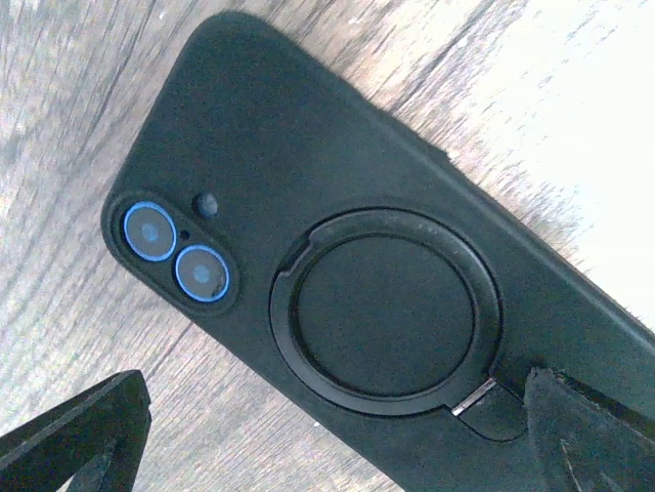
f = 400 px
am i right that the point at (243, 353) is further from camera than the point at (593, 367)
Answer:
yep
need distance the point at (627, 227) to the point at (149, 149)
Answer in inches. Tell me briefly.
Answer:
Straight-line distance, the point at (627, 227) to the point at (149, 149): 4.6 inches.
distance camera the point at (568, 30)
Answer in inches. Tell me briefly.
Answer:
From the lens, the point at (568, 30) is about 3.2 inches away.
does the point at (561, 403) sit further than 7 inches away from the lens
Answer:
nope
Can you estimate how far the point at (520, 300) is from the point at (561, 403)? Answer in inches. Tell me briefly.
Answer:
The distance from the point at (561, 403) to the point at (520, 300) is 0.9 inches.
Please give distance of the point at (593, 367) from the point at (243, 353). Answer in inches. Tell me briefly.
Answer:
Measured in 3D, the distance from the point at (593, 367) to the point at (243, 353) is 3.5 inches.
